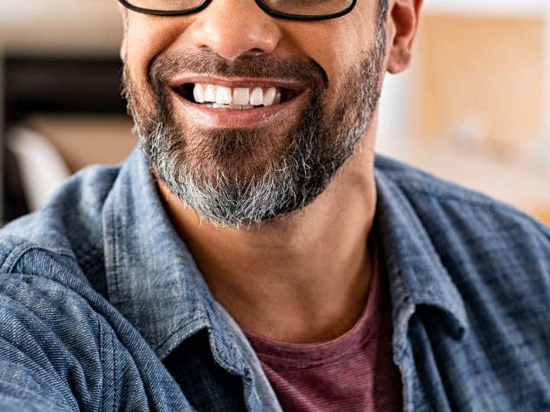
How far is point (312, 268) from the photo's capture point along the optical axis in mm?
1318

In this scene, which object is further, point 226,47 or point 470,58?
point 470,58

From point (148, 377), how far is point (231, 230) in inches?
8.3

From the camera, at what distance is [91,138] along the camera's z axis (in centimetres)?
308

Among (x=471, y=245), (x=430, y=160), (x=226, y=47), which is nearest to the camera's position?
(x=226, y=47)

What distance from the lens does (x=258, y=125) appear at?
1.21 m

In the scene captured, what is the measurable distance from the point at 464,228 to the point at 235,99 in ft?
1.09

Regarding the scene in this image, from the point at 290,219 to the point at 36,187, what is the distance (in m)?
2.74

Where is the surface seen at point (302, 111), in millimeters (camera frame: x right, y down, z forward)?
(22, -75, 1218)

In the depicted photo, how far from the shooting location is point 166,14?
1179mm

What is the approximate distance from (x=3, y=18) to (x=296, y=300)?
6604mm

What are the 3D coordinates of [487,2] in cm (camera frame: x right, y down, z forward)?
(113, -108, 809)

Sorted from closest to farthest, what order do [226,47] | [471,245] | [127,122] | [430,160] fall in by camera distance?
1. [226,47]
2. [471,245]
3. [430,160]
4. [127,122]

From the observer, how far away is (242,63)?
46.5 inches

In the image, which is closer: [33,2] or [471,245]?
[471,245]

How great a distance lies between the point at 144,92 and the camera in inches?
48.5

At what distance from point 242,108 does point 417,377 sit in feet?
0.91

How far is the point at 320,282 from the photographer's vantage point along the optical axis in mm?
1323

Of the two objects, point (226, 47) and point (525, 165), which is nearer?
point (226, 47)

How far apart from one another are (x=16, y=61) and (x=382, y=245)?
6.71 metres

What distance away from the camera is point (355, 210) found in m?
1.37

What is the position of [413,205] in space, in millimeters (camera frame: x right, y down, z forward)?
(131, 0, 1451)

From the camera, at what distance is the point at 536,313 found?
1354 millimetres
